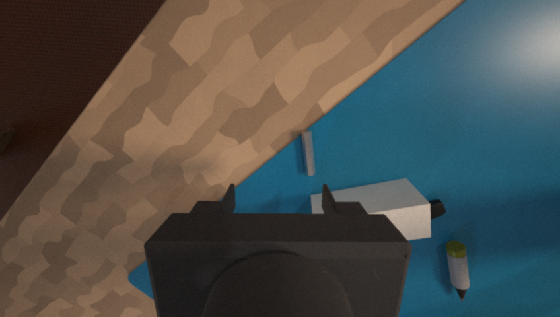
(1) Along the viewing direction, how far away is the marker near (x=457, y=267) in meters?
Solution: 0.253
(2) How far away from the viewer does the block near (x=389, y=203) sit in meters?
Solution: 0.205
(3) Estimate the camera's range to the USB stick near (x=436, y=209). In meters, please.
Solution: 0.237
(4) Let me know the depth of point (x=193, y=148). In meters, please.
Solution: 0.243
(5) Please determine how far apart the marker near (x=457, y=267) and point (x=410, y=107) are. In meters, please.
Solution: 0.192
